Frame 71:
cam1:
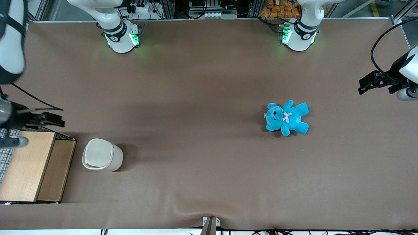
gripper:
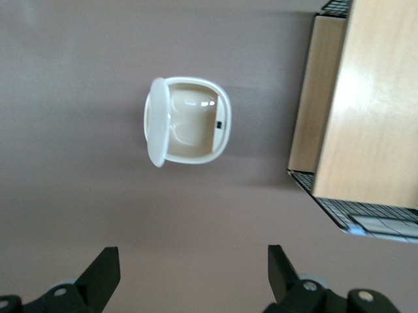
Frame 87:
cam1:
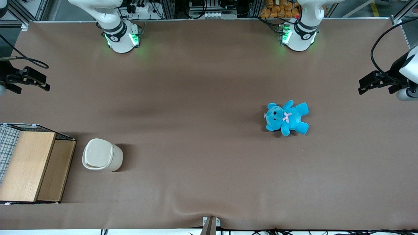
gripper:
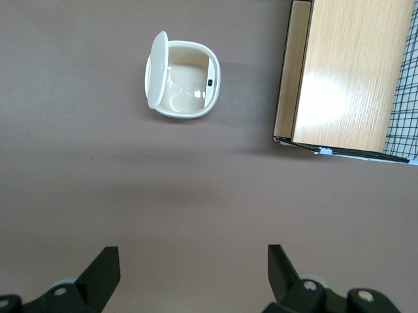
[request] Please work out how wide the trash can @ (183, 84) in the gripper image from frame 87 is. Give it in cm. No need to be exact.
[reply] 13
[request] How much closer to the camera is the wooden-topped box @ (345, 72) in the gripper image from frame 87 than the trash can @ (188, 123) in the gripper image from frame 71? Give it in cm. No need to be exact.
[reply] 11
